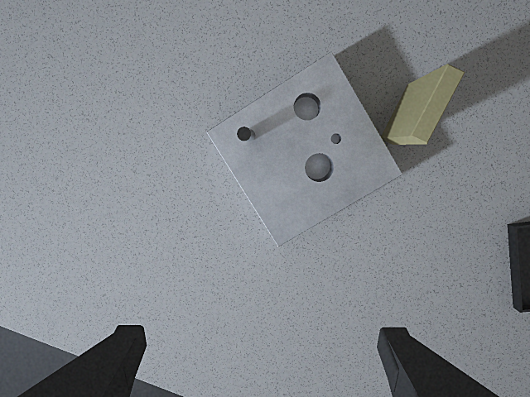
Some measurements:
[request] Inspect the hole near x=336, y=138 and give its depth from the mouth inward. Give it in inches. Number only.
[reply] 0.5
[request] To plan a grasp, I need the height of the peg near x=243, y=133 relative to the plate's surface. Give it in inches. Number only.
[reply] 1.3
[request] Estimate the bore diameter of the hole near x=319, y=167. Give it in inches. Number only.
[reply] 0.9
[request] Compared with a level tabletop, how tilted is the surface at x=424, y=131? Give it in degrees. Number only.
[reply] 0
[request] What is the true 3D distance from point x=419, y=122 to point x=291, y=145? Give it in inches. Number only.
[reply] 3.7
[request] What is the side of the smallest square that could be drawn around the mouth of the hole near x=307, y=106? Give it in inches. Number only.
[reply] 0.8
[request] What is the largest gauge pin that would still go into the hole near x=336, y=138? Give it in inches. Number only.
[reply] 0.3
